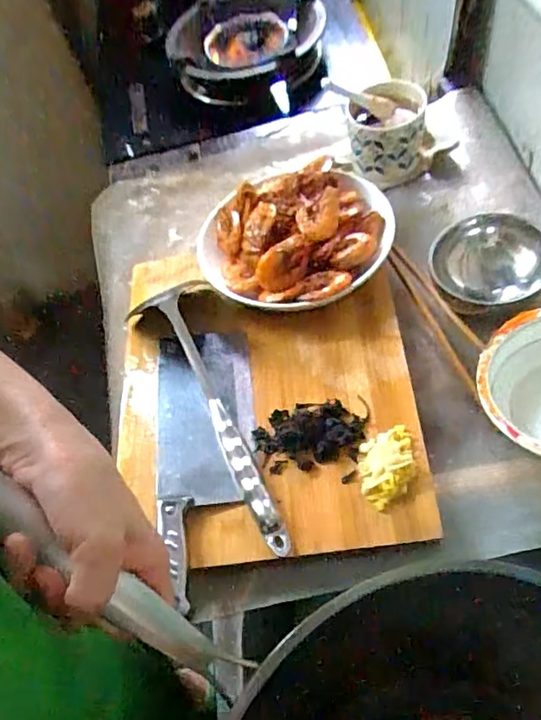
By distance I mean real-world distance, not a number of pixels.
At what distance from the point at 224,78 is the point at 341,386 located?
0.59 meters

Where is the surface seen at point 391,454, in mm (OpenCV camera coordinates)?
(104, 86, 454)

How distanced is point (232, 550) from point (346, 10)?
998 millimetres

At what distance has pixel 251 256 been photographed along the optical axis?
0.60 meters

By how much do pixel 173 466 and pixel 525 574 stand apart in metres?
0.30

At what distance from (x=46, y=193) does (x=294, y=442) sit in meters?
0.54

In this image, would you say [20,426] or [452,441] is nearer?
[20,426]

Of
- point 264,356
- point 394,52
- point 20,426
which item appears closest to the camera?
point 20,426

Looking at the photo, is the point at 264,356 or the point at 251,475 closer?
the point at 251,475

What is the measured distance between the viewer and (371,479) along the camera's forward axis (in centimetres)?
44.8

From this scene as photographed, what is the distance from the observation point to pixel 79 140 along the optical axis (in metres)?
0.79

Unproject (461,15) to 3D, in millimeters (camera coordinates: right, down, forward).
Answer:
(248, -420, 806)

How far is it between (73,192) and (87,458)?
62.4 centimetres

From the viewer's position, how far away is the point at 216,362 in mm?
558

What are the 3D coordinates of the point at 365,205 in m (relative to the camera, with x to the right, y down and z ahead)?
(0.102, -0.149, 0.623)

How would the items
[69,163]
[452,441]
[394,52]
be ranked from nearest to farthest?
1. [452,441]
2. [69,163]
3. [394,52]

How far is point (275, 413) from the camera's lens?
50.7 centimetres

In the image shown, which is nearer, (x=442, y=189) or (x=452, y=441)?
(x=452, y=441)

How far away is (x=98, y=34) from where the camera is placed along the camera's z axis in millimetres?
1001

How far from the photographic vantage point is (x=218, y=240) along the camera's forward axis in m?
0.65

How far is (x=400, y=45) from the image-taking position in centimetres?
111.3

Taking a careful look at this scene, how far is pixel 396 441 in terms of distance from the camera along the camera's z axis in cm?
46.4

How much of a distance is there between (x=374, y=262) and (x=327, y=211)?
71mm
